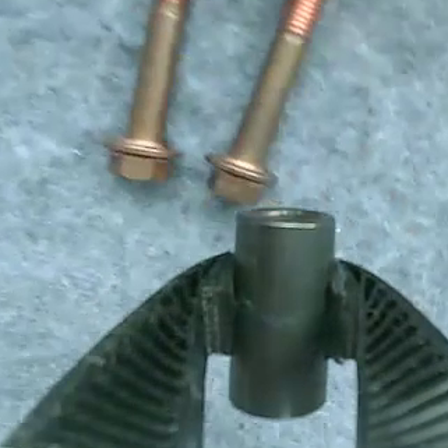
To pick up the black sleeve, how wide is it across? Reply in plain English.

A grasp on the black sleeve requires a jaw opening of about 17 millimetres.

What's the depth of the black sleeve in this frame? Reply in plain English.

As far as I can tell, the black sleeve is 113 millimetres from the camera.

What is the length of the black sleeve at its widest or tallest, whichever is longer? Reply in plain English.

End to end, the black sleeve spans about 38 millimetres.

